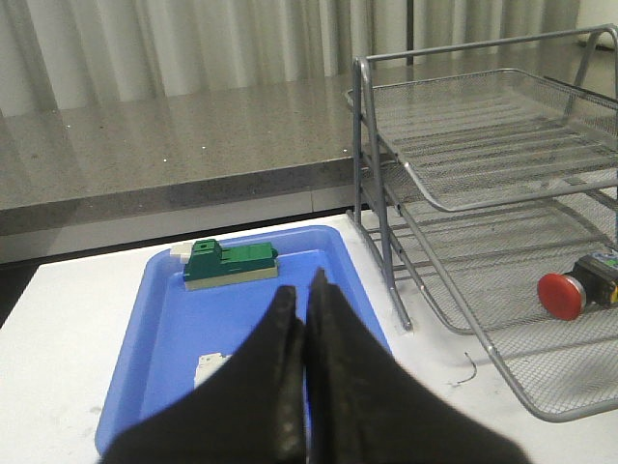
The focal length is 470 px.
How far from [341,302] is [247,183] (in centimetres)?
62.0

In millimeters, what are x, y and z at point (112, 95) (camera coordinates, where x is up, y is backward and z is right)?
(300, -1241, -514)

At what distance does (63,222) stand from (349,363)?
71.7cm

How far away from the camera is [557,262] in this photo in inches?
22.81

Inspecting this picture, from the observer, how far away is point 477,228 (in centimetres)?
66.4

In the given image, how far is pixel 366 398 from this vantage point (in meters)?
0.070

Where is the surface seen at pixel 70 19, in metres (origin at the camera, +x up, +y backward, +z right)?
(0.460, -1.153, -0.579)

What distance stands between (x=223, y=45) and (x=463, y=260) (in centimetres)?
92.3

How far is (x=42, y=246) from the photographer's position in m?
0.708

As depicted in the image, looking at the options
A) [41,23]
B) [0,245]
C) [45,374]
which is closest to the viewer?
[45,374]

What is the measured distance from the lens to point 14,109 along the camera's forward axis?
1206 millimetres

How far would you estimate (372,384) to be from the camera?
0.244ft

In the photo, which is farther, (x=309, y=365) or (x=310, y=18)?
(x=310, y=18)

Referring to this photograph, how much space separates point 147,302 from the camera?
0.552 meters

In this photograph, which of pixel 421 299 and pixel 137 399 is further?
pixel 421 299

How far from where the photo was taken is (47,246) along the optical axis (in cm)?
71.0

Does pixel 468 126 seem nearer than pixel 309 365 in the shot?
No

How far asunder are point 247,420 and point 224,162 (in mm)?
709

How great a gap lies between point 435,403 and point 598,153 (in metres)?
0.505

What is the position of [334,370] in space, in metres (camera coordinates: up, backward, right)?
(-0.027, -0.079, 0.004)

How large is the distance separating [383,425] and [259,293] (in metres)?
0.534

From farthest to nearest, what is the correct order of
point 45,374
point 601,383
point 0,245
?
1. point 0,245
2. point 45,374
3. point 601,383

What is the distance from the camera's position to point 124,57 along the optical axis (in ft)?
3.913
